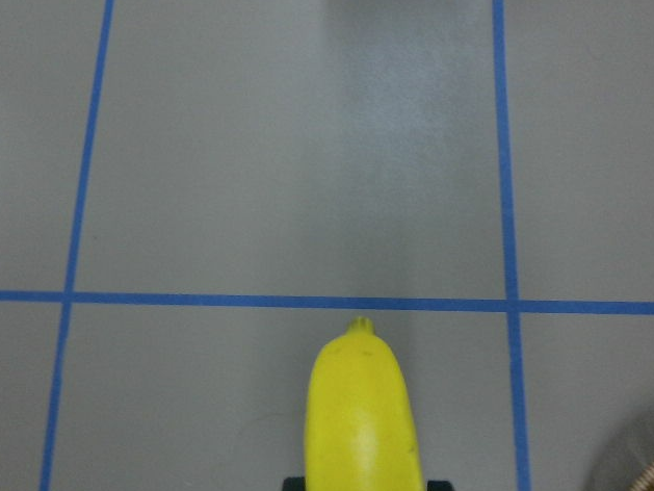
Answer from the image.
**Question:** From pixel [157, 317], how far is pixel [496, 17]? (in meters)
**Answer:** 0.417 m

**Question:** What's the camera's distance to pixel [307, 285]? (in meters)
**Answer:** 0.421 m

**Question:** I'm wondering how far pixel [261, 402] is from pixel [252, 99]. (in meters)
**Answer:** 0.281 m

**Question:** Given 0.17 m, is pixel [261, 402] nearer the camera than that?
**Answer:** No

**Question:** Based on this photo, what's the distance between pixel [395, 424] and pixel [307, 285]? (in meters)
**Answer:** 0.279 m

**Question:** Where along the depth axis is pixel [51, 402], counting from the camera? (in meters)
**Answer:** 0.433 m

